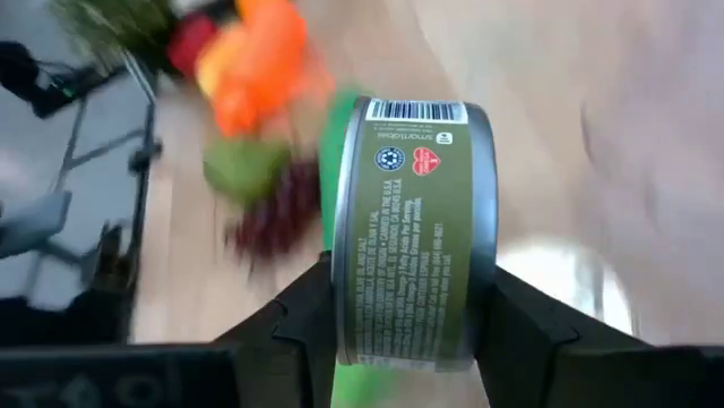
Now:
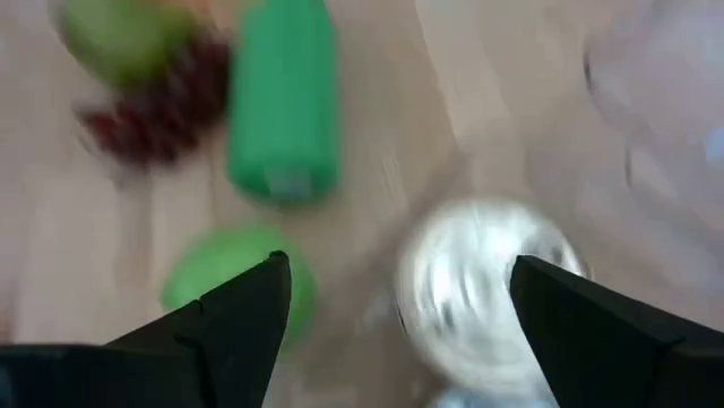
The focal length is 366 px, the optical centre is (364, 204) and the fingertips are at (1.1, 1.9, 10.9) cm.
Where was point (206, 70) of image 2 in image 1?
[300, 185]
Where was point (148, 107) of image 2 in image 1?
[266, 217]
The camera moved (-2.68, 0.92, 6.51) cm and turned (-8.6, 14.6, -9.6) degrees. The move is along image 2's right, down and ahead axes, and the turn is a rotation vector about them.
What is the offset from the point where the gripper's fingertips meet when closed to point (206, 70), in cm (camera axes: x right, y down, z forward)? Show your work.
In image 1: (300, 185)
Lens distortion: small
Corrected for the turn = (300, 185) rotated by (8.6, -14.6, 9.6) degrees = (204, 105)
Disparity in y = 105 - 70 = 35 px
Pixels from centre = 105 - 204 = -99 px
Depth = (focal length * move down - pixels from centre * move ahead) / disparity = (366 * 0.92 - (-99) * 6.51) / 35 = (336.72 - (-644.49)) / 35 = 981.21 / 35 = 28.0 cm
Right of the camera = (x - centre x) * depth / focal length = (206 - 364) * 28.0 / 366 = -12.1 cm
Down from the camera = (y - centre y) * depth / focal length = (70 - 204) * 28.0 / 366 = -10.3 cm
From the fingertips = (right, down, depth) - fingertips = (-12.1, -10.3, 28.0) - (1.1, 1.9, 10.9) = (-13.2, -12.2, 17.1) cm
Would the fingertips close on that exact spot? no
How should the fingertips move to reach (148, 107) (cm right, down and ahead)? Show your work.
In image 1: (266, 217)
Lens distortion: small, but there's too little parallax to triangulate reliably
Depth by eye ≈ 26.7 cm
Right of the camera ≈ -15.9 cm
Down from the camera ≈ -7.2 cm
From the fingertips = (right, down, depth) - fingertips = (-15.9, -7.2, 26.7) - (1.1, 1.9, 10.9) = (-17.0, -9.1, 15.8) cm
Would the fingertips close on that exact spot? no
